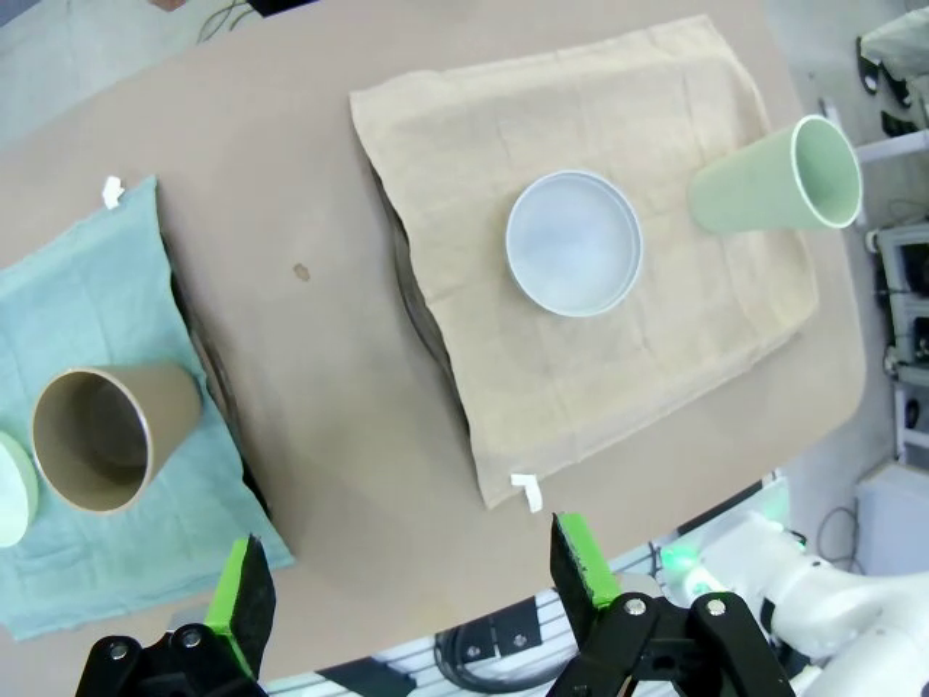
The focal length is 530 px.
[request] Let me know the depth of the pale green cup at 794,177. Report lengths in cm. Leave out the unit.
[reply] 29.4
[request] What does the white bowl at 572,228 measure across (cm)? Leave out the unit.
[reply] 11.2
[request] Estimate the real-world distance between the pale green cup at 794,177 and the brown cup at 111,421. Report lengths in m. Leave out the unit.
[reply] 0.559
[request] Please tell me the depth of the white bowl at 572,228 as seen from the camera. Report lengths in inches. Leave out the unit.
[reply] 16.9
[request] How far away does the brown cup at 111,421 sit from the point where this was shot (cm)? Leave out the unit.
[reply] 37.8
